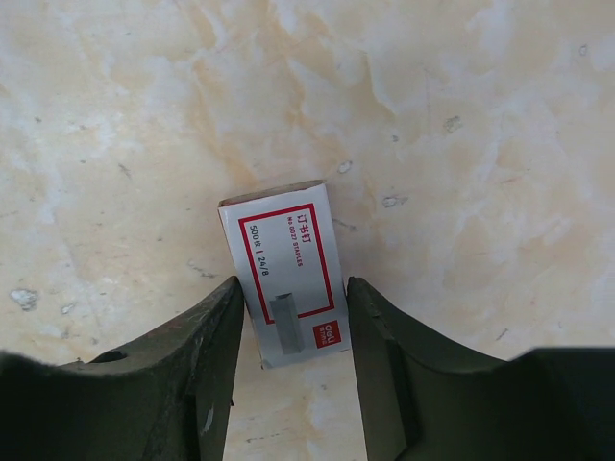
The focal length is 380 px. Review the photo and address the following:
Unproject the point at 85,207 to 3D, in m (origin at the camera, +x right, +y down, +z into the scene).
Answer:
(-0.080, -0.009, 0.134)

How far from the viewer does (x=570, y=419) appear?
0.03 m

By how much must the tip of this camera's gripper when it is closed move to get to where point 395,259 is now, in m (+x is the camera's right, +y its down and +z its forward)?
(0.041, -0.009, 0.012)

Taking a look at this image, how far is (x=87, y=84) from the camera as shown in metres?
0.12

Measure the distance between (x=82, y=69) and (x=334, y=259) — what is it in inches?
4.19

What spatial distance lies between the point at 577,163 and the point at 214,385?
173mm

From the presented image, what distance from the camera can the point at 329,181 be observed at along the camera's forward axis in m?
0.15

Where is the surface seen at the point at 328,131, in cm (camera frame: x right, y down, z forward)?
(0.8, -3.9, 14.2)

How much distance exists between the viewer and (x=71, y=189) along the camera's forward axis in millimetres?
131

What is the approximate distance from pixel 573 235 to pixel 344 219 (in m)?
0.11

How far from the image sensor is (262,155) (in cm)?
14.0

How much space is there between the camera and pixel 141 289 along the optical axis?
0.14m

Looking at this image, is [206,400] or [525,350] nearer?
[206,400]

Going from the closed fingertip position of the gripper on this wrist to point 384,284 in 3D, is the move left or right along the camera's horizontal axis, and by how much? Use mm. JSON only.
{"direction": "right", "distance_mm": 37}

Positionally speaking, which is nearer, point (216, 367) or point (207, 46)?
point (216, 367)

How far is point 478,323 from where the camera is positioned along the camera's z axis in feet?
0.58

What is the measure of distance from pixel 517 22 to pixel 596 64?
0.04 m

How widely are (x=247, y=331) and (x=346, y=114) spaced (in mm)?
96

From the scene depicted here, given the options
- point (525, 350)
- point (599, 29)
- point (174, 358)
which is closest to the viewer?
point (174, 358)

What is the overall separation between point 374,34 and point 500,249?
0.351 ft

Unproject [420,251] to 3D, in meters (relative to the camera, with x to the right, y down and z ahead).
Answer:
(0.049, 0.008, 0.162)

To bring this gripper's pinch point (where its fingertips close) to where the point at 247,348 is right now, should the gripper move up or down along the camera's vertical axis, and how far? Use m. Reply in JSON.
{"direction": "down", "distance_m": 0.029}

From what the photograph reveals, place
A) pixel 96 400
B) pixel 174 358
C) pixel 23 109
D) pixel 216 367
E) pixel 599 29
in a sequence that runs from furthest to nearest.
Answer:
pixel 599 29 → pixel 23 109 → pixel 216 367 → pixel 174 358 → pixel 96 400

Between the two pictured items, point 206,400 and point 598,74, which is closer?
point 206,400

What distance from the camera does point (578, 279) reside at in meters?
0.18

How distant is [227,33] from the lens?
12.7 cm

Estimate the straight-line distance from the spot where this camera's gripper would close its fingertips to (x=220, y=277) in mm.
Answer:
31
